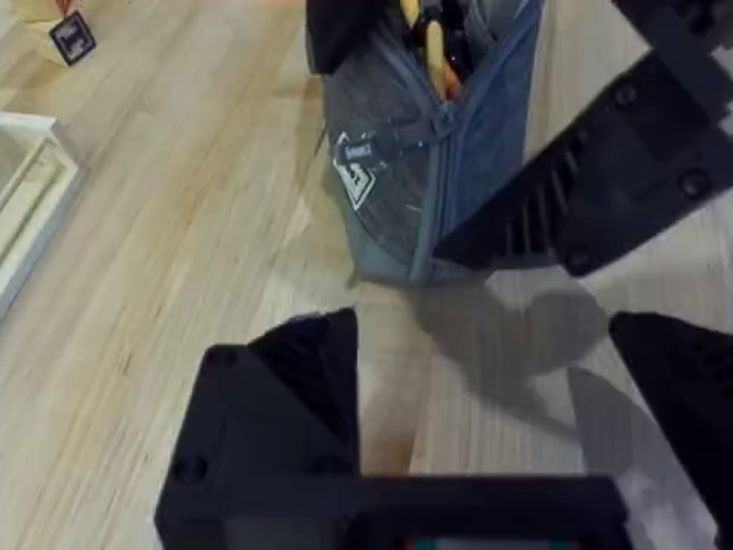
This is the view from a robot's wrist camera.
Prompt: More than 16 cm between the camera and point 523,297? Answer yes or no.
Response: yes

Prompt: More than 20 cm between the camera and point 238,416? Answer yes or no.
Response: no

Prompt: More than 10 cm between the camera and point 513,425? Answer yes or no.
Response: yes

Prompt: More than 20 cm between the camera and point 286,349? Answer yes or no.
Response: no

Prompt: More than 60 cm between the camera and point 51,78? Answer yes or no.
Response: no

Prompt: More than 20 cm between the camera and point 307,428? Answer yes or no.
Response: no

